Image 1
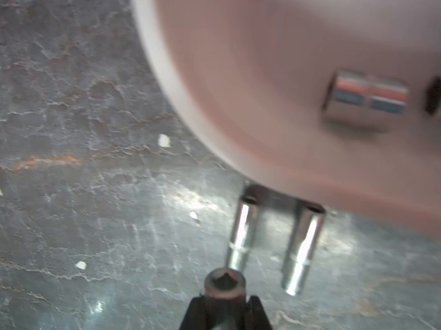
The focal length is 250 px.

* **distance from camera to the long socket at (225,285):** 8 cm
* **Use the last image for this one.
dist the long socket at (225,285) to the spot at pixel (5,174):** 18 cm
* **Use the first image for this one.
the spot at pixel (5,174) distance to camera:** 18 cm
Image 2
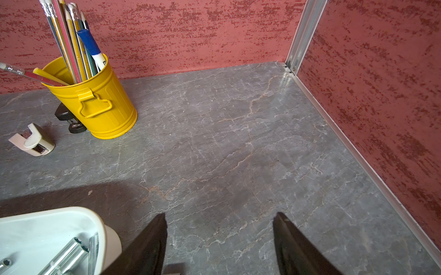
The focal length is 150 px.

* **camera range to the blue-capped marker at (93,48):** 24 cm
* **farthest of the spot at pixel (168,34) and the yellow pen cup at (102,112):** the spot at pixel (168,34)
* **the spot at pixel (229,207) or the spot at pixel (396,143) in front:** the spot at pixel (229,207)
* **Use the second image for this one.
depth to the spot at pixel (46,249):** 20 cm
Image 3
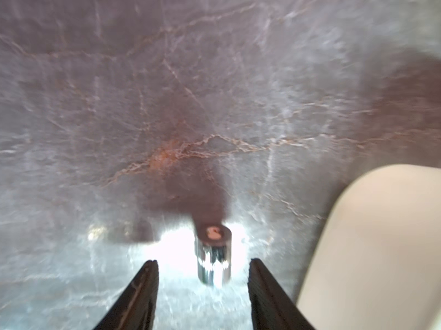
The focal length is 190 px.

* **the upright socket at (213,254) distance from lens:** 10 cm
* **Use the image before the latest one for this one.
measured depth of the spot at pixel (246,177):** 26 cm
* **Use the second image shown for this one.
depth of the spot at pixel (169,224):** 22 cm
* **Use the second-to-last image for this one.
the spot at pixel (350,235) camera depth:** 21 cm
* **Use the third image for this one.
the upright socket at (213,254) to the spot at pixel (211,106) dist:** 7 cm
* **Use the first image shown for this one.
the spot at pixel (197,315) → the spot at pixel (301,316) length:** 9 cm
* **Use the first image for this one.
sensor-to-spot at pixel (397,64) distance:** 10 cm
